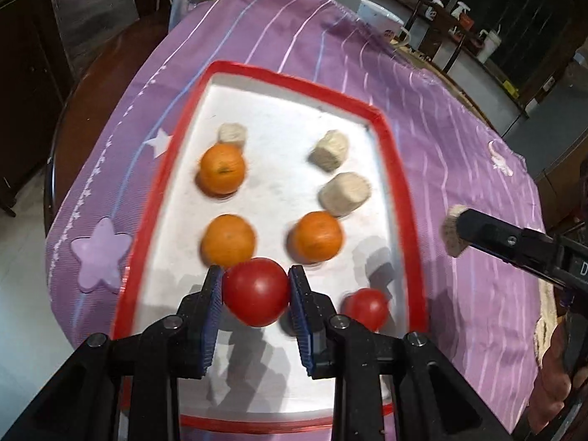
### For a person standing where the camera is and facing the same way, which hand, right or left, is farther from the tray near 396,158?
left

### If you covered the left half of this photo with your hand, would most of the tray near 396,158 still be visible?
yes

